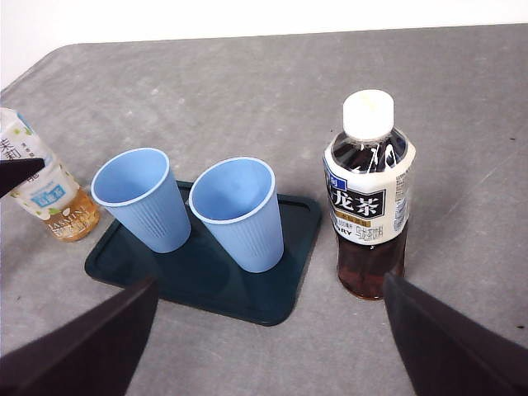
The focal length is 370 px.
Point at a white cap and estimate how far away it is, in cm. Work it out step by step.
Location: (369, 107)
Edges: (343, 115), (393, 115)
Span in the image = 393 - 343 = 50 px
True span ≈ 2.9 cm
Distance = focal length × true span / span in the image = 370 × 2.9 / 50 = 21.5 cm
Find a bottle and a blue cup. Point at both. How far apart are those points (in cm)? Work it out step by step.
Bottle: at (369, 158), depth ≈ 23.7 cm
Blue cup: at (134, 185), depth ≈ 42.4 cm
Offset across the image ≈ 21.8 cm
Depth offset = 42.4 - 23.7 = 18.7 cm
Total distance = √(offset across the image² + depth offset²) = √(21.8² + 18.7²) = 28.7 cm
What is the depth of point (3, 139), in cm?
36.6
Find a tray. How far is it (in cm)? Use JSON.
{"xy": [199, 276], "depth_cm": 41.0}
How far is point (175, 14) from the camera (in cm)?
77.9
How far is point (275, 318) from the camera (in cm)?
36.0
